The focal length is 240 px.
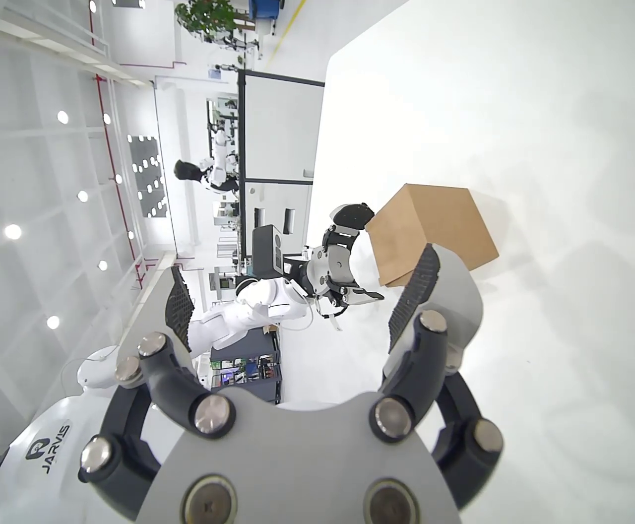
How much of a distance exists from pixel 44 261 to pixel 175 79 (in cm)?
464.8

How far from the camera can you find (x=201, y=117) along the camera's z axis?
18.564 feet

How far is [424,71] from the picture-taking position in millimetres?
291

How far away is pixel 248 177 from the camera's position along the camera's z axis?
0.908 meters

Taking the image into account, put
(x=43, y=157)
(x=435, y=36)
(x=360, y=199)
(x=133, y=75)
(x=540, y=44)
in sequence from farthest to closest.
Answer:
(x=133, y=75)
(x=43, y=157)
(x=360, y=199)
(x=435, y=36)
(x=540, y=44)

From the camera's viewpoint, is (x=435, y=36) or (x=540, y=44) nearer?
(x=540, y=44)

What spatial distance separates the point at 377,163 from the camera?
0.409 meters

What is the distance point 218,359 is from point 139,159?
501.7 cm

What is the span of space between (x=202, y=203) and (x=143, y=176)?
4.896 feet

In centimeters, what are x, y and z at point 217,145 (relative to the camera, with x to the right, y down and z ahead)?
(-67.6, -85.0, 181.7)

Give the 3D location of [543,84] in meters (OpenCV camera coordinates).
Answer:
(0.192, -0.138, 0.166)

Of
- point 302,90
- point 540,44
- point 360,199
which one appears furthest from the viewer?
point 302,90

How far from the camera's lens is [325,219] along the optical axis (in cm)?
64.2

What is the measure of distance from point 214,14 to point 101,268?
17.391ft

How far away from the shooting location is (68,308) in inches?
170.58

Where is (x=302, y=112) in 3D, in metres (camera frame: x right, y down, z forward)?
(-0.010, -0.528, 0.859)

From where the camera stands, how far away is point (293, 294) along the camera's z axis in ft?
1.348

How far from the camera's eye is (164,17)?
4.709 meters

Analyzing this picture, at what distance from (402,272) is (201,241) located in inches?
270.47

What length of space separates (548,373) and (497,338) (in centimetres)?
4.8

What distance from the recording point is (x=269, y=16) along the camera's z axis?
12.115 feet

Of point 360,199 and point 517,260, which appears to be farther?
point 360,199
